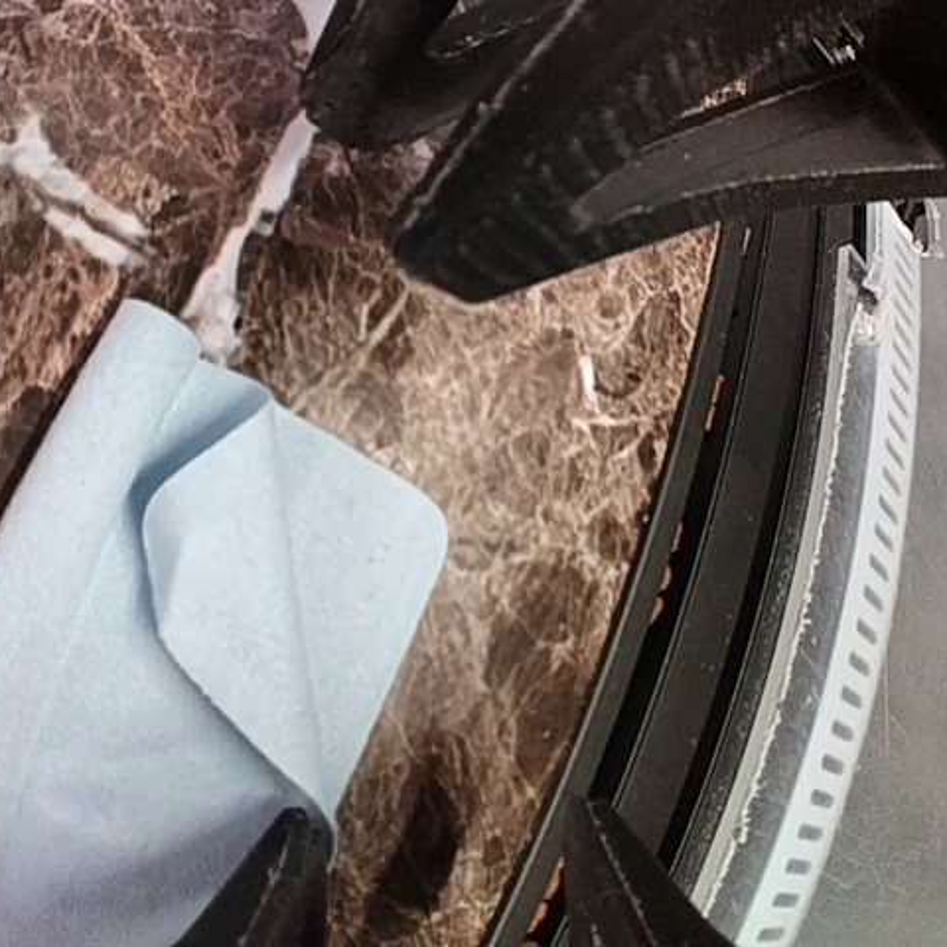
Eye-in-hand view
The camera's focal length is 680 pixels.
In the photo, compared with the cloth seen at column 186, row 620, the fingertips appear lower.
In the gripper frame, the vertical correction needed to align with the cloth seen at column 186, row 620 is 35 mm up.
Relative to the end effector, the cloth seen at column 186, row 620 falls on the left.
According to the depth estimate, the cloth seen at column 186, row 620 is 85 mm from the camera.
